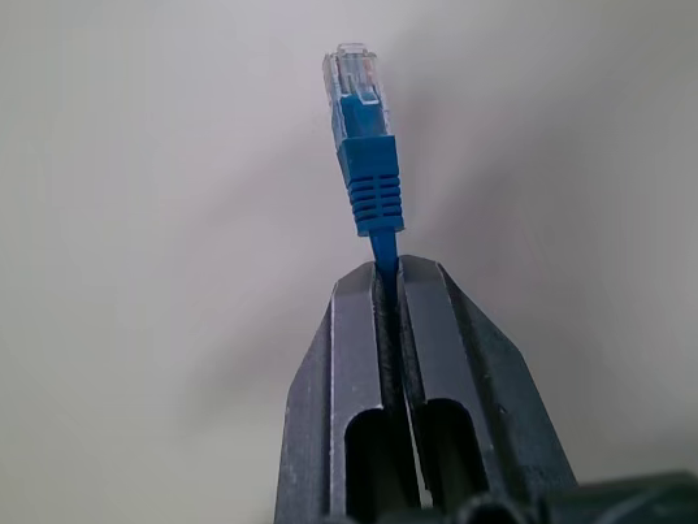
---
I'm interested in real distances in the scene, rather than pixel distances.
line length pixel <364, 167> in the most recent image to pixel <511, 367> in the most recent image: 48 millimeters
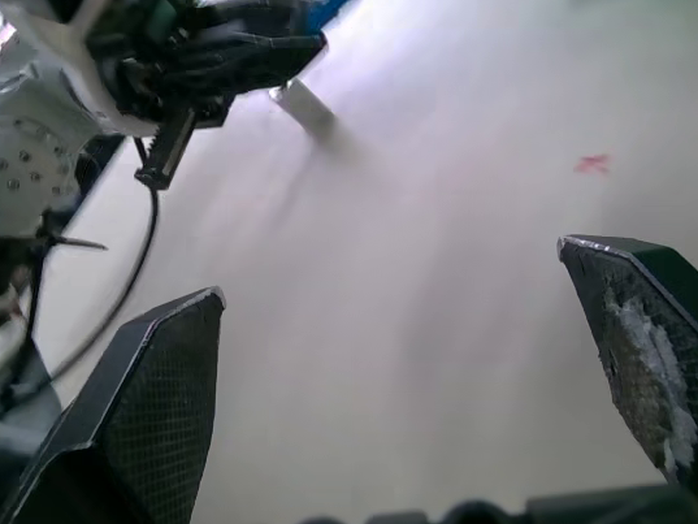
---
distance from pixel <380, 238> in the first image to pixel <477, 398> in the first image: 42 millimeters
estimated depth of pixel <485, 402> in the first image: 63 millimeters
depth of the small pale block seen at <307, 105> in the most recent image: 339 millimeters
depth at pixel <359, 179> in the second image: 285 millimeters
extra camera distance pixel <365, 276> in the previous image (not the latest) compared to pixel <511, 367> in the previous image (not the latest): 26 millimeters
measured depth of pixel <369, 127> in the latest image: 306 millimeters
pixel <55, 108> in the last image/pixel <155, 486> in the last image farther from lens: Pixel <55, 108> in the last image
